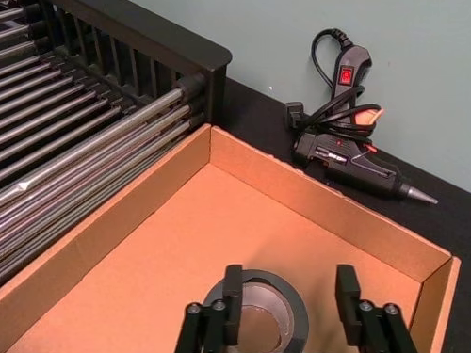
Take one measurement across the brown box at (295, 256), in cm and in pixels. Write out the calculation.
Real size ≈ 24.0 cm
Edge pixels: (40, 256), (451, 256)
Apparent size = 451 - 40 = 411 px
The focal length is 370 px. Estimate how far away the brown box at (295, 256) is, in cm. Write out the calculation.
Depth = focal length × real size / apparent size = 370 × 24.0 / 411 = 21.6 cm
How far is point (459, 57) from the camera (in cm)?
27.3
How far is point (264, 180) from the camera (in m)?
0.29
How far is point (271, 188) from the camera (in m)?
0.29
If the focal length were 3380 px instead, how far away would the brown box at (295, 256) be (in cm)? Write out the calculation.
Depth = focal length × real size / apparent size = 3380 × 24.0 / 411 = 197.4 cm
